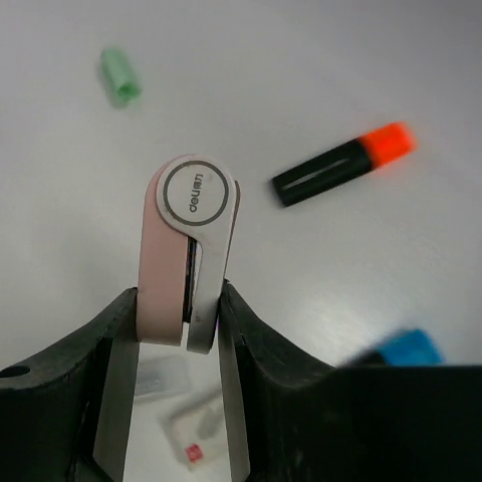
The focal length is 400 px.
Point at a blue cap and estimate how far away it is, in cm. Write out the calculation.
Pixel: (410, 348)
Opposite edges: (378, 347), (436, 347)
Span in the image = 436 - 378 = 58 px
Actual span ~ 3.4 cm
Distance from the camera = focal length * actual span / span in the image = 400 * 3.4 / 58 = 23.4 cm
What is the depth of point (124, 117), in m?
0.304
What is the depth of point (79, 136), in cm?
30.1
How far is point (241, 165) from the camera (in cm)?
29.2
